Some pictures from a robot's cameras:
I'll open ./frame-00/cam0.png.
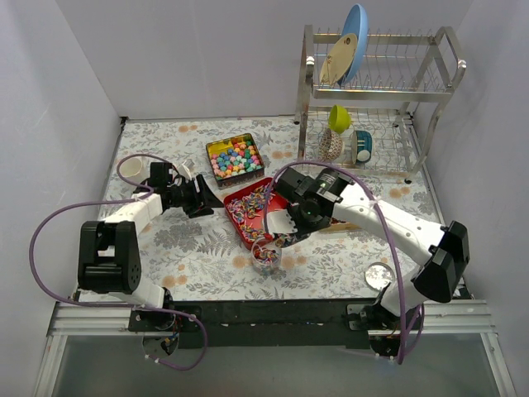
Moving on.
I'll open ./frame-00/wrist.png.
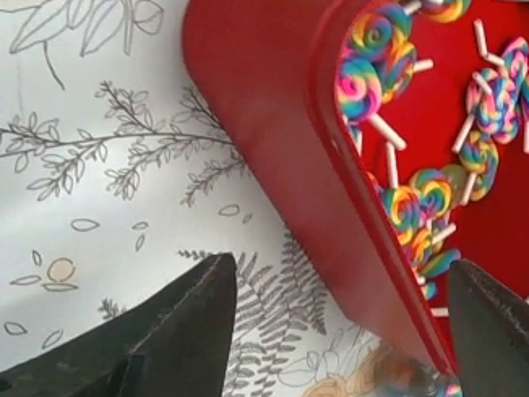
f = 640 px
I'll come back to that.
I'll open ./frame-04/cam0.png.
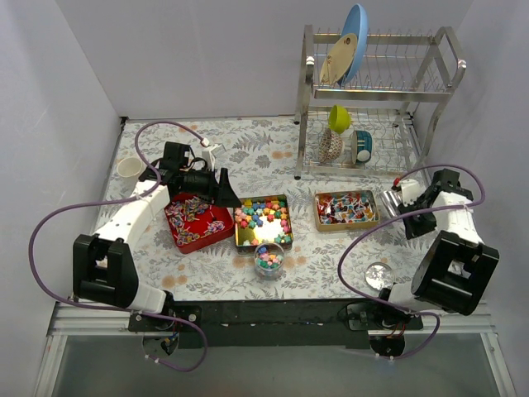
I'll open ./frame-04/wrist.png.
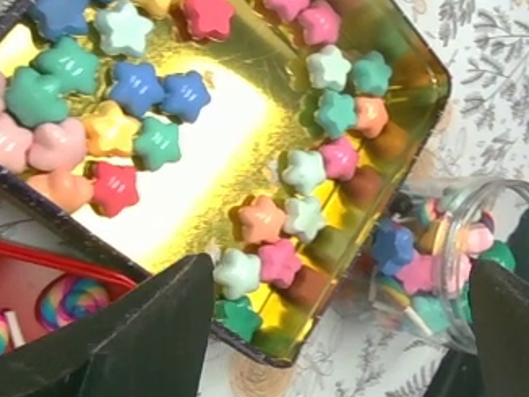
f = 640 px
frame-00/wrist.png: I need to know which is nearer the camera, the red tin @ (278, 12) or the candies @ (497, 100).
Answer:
red tin
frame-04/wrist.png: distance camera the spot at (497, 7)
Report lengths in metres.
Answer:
0.419
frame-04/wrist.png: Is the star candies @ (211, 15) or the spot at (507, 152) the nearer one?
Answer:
star candies @ (211, 15)
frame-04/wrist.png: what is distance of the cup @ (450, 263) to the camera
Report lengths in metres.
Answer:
0.282
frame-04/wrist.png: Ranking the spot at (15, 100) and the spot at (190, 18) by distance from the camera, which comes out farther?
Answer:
spot at (190, 18)
